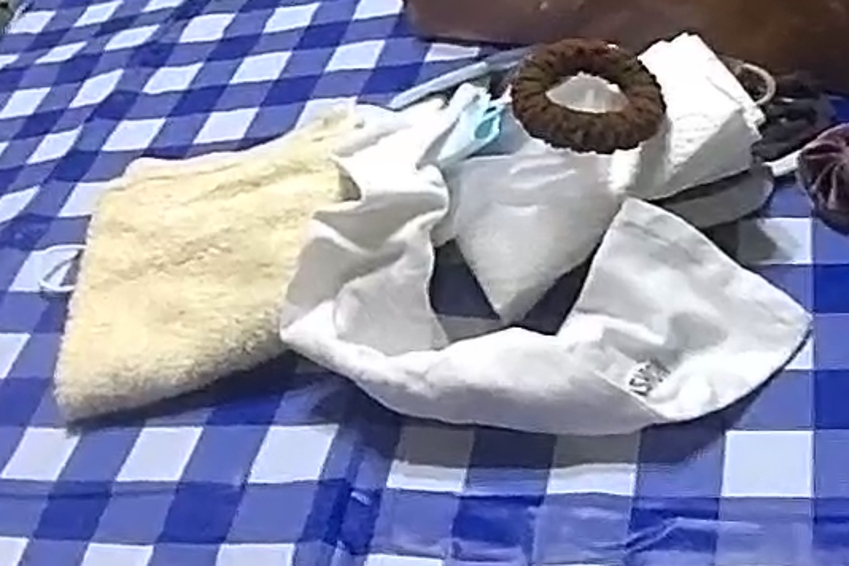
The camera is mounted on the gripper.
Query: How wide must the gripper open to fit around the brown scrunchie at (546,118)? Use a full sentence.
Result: To grasp the brown scrunchie at (546,118), the gripper must open about 5.2 cm.
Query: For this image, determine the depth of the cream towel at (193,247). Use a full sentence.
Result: The cream towel at (193,247) is at a depth of 44.8 cm.
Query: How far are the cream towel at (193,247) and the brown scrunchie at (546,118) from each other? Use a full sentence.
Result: Measured point to point, the cream towel at (193,247) and the brown scrunchie at (546,118) are 15.4 cm apart.
